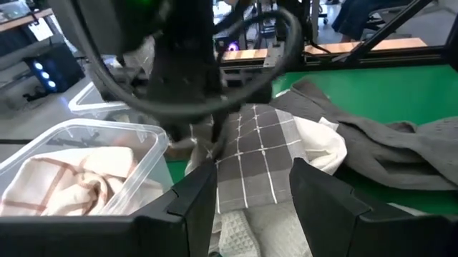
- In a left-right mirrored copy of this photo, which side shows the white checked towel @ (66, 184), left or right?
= right
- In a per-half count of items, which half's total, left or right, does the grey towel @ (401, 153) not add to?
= left
